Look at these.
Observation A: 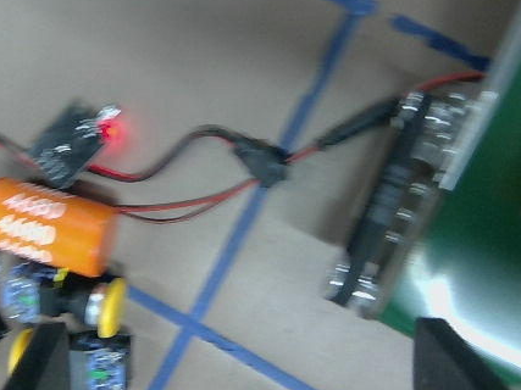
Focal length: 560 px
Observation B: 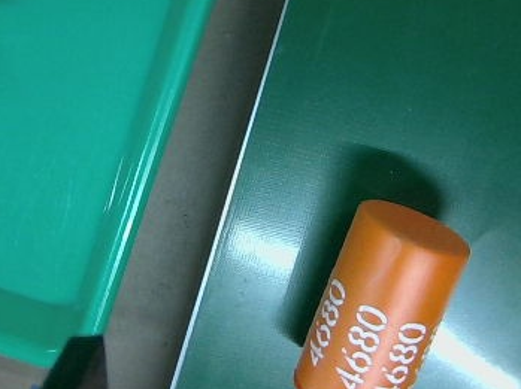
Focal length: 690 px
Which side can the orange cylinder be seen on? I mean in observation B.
right

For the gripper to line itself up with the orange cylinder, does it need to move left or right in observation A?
left

